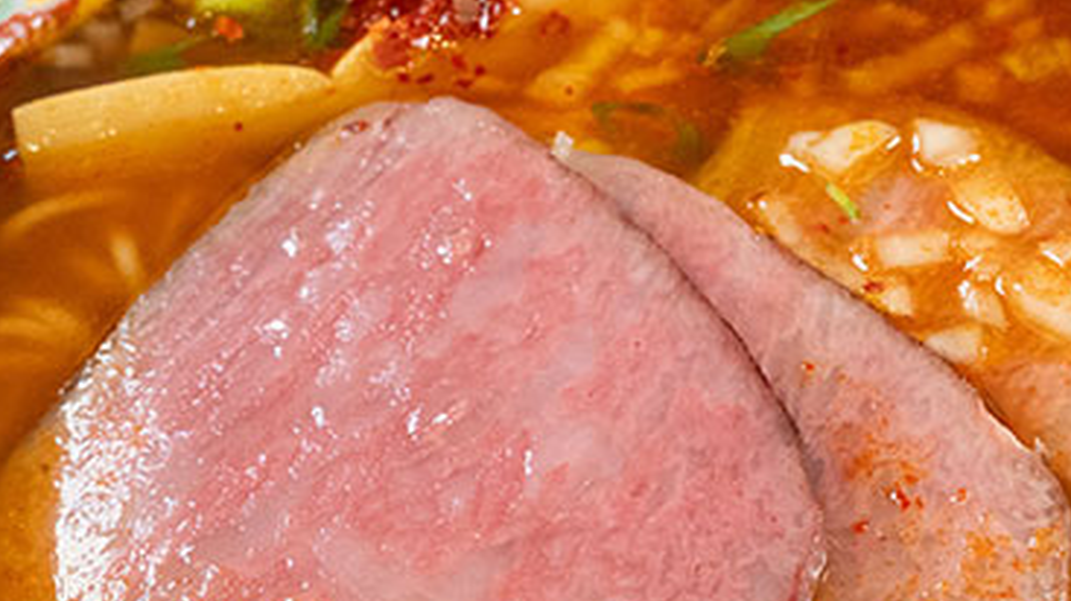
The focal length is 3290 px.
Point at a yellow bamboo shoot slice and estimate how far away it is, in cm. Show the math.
Pixel: (173, 118)
Opposite edges: (18, 141), (348, 94)
Span in the image = √((348 - 18)² + (141 - 94)²) = 333 px
Real span ≈ 3.9 cm
Depth = focal length × real span / span in the image = 3290 × 3.9 / 333 = 38.5 cm
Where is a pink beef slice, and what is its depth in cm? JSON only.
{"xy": [439, 503], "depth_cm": 32.4}
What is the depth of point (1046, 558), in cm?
31.6
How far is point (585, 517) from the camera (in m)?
0.32
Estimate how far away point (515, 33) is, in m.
0.39
